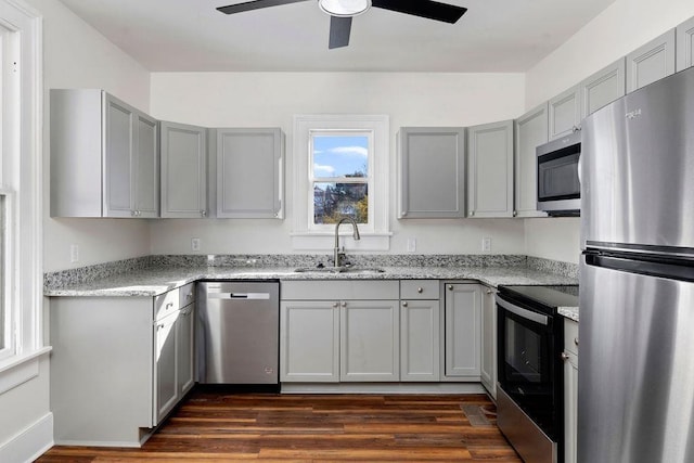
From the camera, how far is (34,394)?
7.54 feet

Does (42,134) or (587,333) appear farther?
(42,134)

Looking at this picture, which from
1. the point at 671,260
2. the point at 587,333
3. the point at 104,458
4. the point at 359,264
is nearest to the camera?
the point at 671,260

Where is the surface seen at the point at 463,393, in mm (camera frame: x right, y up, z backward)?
(877, -1215, -3166)

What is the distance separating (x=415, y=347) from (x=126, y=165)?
7.72 ft

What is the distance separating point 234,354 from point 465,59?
9.62 feet

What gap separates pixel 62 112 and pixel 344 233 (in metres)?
2.17

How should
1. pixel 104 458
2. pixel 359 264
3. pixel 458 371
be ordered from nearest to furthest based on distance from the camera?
1. pixel 104 458
2. pixel 458 371
3. pixel 359 264

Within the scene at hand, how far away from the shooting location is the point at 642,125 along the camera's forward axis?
1.22 metres

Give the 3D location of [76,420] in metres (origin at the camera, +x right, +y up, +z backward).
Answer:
(-1.55, -1.08, -2.41)

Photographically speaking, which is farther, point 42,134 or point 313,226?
point 313,226

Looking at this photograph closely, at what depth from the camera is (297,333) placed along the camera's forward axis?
3121mm

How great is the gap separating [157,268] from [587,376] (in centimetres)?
325

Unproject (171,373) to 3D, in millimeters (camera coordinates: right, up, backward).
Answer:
(-1112, -902, -2674)

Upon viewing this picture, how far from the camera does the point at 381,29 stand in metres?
2.88

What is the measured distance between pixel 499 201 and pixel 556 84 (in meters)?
0.99

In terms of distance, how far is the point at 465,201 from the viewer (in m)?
3.42

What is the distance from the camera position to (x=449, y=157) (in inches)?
134

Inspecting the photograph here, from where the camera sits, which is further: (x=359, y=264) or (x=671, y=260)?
(x=359, y=264)

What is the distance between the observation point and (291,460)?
2.29 metres

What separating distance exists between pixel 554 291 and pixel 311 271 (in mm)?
1752

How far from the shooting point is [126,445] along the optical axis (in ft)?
7.91

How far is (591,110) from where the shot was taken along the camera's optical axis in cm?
225
